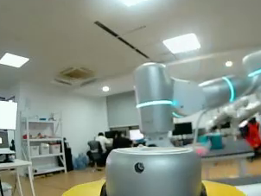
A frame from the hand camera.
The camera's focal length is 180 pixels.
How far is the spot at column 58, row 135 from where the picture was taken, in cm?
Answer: Around 505.3 centimetres
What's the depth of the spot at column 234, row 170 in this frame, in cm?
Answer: Around 277.0 centimetres
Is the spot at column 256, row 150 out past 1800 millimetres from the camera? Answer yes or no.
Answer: Yes
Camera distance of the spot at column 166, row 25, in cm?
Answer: Around 274.6 centimetres
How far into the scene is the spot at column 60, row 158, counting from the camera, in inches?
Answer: Around 189.5 inches
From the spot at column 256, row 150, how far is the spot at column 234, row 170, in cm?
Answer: Around 169.2 centimetres
